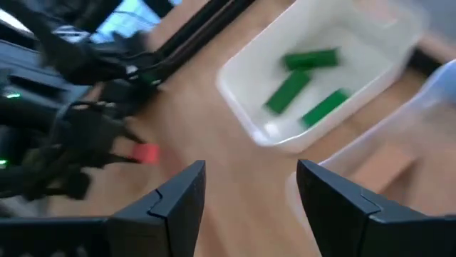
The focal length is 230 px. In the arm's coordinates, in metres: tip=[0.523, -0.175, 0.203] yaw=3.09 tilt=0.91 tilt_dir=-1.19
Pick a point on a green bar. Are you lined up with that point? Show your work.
Green bar: at (298, 79)
Where the gripper would land if lowered straight down: (323, 210)
Error right in the picture ≈ -0.003 m
Error up in the picture ≈ 0.171 m
Picture right, in the arm's axes = (cos(yaw), sin(yaw)) = (cos(3.09), sin(3.09)) = (-0.999, 0.052)
Picture up, in the arm's axes = (-sin(yaw), cos(yaw)) = (-0.052, -0.999)
Move = error right × picture right + error up × picture up = -0.003 × (-0.999, 0.052) + 0.171 × (-0.052, -0.999) = (-0.006, -0.171) m
Target = tip + move = (0.523, -0.175) + (-0.006, -0.171) = (0.517, -0.346) m
Distance to move = √((-0.006)² + (-0.171)²) = 0.171 m
Lined up (within 0.02 m)? 0.171 ≥ 0.02, so no
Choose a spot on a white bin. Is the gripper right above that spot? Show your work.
White bin: at (318, 25)
Where the gripper would land if lowered straight down: (323, 210)
Error right in the picture ≈ 0.039 m (measured parallel to the ground, though from here the point appears left of the landing spot)
Error up in the picture ≈ 0.254 m
Picture right, in the arm's axes = (cos(yaw), sin(yaw)) = (cos(3.09), sin(3.09)) = (-0.999, 0.052)
Picture up, in the arm's axes = (-sin(yaw), cos(yaw)) = (-0.052, -0.999)
Move = error right × picture right + error up × picture up = 0.039 × (-0.999, 0.052) + 0.254 × (-0.052, -0.999) = (-0.052, -0.252) m
Target = tip + move = (0.523, -0.175) + (-0.052, -0.252) = (0.471, -0.427) m
Distance to move = √((-0.052)² + (-0.252)²) = 0.257 m
Lined up (within 0.02 m)? 0.257 ≥ 0.02, so no
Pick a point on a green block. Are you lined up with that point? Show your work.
Green block: at (304, 61)
Where the gripper would land if lowered straight down: (323, 210)
Error right in the picture ≈ 0.011 m (measured parallel to the ground, though from here the point appears left of the landing spot)
Error up in the picture ≈ 0.195 m
Picture right, in the arm's axes = (cos(yaw), sin(yaw)) = (cos(3.09), sin(3.09)) = (-0.999, 0.052)
Picture up, in the arm's axes = (-sin(yaw), cos(yaw)) = (-0.052, -0.999)
Move = error right × picture right + error up × picture up = 0.011 × (-0.999, 0.052) + 0.195 × (-0.052, -0.999) = (-0.021, -0.194) m
Target = tip + move = (0.523, -0.175) + (-0.021, -0.194) = (0.502, -0.369) m
Distance to move = √((-0.021)² + (-0.194)²) = 0.195 m
Lined up (within 0.02 m)? 0.195 ≥ 0.02, so no
